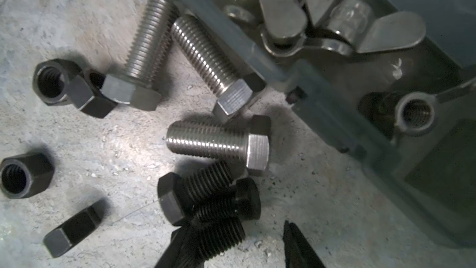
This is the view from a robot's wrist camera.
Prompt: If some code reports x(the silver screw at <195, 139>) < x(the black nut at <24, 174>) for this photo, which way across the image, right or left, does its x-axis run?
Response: Left

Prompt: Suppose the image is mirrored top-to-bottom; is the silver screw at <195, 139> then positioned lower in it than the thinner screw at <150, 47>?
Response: No

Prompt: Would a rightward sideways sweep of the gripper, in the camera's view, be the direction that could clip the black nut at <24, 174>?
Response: No

